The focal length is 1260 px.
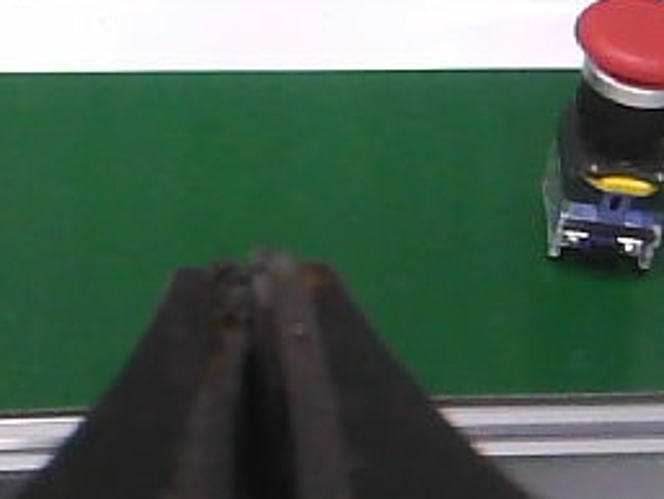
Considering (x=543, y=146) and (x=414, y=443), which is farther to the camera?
(x=543, y=146)

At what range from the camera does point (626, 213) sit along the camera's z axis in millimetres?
373

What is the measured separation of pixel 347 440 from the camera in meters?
0.083

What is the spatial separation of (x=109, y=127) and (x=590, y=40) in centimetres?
15.9

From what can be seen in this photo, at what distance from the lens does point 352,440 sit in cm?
8.3

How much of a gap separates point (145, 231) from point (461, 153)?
0.111m

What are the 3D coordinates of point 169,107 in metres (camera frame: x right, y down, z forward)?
(-0.055, -0.048, 0.427)

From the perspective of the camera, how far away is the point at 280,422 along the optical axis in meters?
0.099

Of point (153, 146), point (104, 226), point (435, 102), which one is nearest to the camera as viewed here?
point (104, 226)

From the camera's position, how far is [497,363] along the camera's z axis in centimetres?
35.7

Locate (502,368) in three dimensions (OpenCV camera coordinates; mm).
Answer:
(46, 31, 355)

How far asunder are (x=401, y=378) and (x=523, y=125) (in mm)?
355

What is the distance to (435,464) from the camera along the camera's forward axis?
0.082 metres

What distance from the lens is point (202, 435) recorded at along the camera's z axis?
8.6cm

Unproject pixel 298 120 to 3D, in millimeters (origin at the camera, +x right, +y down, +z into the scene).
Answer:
(-11, -43, 428)

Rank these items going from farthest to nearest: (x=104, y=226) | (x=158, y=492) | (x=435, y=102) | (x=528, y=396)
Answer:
1. (x=435, y=102)
2. (x=104, y=226)
3. (x=528, y=396)
4. (x=158, y=492)

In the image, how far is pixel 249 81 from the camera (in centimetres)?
44.2

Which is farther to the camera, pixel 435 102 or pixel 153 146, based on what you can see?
pixel 435 102

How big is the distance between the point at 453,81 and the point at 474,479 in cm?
38.3

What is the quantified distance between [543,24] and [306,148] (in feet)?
0.745

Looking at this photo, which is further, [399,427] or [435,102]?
[435,102]

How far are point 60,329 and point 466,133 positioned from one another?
15.8cm

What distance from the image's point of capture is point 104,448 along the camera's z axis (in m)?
0.083
